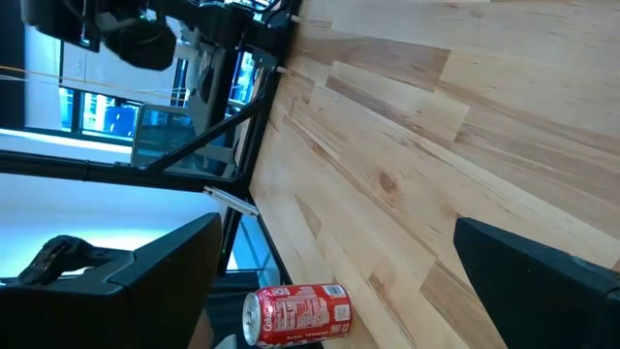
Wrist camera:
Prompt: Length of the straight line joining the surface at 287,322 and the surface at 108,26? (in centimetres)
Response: 40.0

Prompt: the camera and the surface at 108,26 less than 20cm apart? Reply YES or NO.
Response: NO

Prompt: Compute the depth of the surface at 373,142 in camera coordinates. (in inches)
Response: 15.6

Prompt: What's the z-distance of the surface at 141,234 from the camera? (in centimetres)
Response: 315.2

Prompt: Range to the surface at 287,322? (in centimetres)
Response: 34.0

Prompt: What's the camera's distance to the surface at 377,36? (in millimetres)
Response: 416

